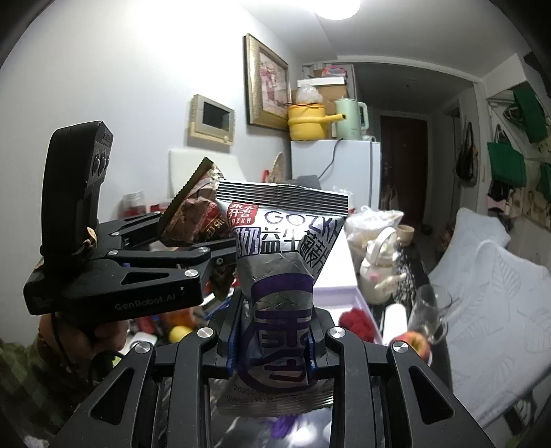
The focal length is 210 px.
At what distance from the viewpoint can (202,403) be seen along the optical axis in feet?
0.157

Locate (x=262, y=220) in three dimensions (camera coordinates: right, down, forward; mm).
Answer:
(-3, -6, 88)

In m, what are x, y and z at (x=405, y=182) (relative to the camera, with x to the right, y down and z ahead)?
(2.375, -0.936, 3.137)

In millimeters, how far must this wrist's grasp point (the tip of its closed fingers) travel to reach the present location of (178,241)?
85

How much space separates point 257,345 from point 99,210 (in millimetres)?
507

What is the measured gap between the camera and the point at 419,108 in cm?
231.4

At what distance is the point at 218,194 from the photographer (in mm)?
102

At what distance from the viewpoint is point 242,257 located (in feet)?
0.277

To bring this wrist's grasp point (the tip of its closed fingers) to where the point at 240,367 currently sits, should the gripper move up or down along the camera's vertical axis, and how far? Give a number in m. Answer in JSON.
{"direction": "down", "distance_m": 0.027}

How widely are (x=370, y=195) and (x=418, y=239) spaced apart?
2.337 metres

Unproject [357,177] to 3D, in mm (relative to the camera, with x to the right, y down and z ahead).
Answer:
(466, -307, 1043)

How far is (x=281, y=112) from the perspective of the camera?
1077 millimetres

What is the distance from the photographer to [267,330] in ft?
0.264

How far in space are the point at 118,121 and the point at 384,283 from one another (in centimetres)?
75.5

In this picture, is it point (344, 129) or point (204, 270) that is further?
point (344, 129)

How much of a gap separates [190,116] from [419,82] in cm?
238.3

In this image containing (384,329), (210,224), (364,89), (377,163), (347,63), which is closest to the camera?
(210,224)

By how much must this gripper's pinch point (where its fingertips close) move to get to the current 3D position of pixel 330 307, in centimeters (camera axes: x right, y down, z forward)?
(14.6, 14.1, 35.9)

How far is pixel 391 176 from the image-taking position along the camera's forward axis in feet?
10.649

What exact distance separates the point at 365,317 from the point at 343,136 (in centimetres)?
97.7

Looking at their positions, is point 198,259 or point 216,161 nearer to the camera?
point 198,259

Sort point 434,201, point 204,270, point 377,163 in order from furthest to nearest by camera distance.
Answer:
point 434,201 → point 377,163 → point 204,270

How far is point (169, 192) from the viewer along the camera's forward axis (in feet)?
1.872

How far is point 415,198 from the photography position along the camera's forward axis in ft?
10.198

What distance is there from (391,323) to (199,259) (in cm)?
44.4

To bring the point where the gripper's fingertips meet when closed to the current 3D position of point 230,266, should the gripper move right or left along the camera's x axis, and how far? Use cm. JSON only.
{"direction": "left", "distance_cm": 3.0}
